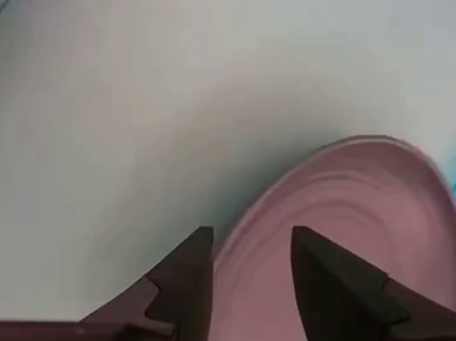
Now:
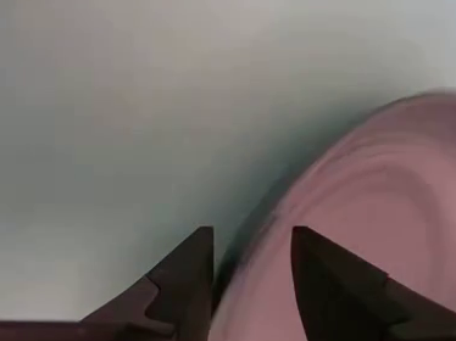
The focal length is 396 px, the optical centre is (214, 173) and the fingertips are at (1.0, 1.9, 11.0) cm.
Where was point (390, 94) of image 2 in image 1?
[329, 134]
